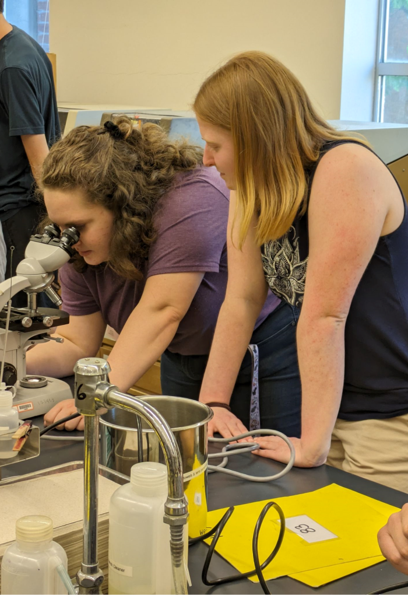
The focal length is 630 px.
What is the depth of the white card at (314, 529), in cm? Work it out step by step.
Endpoints: (285, 519), (337, 538)
Real span ≈ 7.6 cm
Span in pixels = √((337 − 285)² + (538 − 519)²) = 55 px
Depth = focal length × real span ÷ span in pixels = 630 × 7.6 ÷ 55 = 87.1 cm
